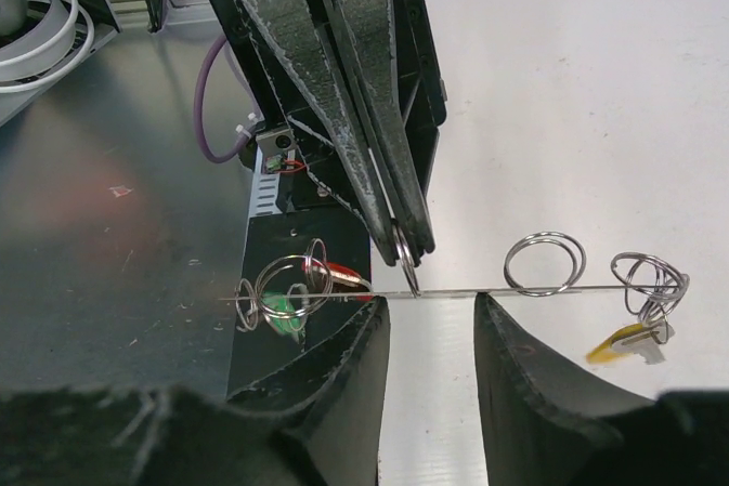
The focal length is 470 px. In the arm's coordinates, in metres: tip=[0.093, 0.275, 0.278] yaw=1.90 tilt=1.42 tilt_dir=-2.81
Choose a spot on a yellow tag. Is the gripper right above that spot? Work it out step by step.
Yellow tag: at (601, 355)
Going straight down, the gripper lands at: (447, 438)
Offset right in the picture ≈ 0.134 m
Offset up in the picture ≈ 0.065 m
Picture right, in the arm's axes = (cos(yaw), sin(yaw)) = (cos(1.90), sin(1.90)) = (-0.323, 0.946)
Picture up, in the arm's axes = (-sin(yaw), cos(yaw)) = (-0.946, -0.323)
Move = offset right × picture right + offset up × picture up = 0.134 × (-0.323, 0.946) + 0.065 × (-0.946, -0.323) = (-0.105, 0.106) m
New position = tip + move = (0.093, 0.275) + (-0.105, 0.106) = (-0.012, 0.381) m
Distance to move = √((-0.105)² + 0.106²) = 0.149 m
Lined up (within 0.02 m)? 0.149 ≥ 0.02, so no
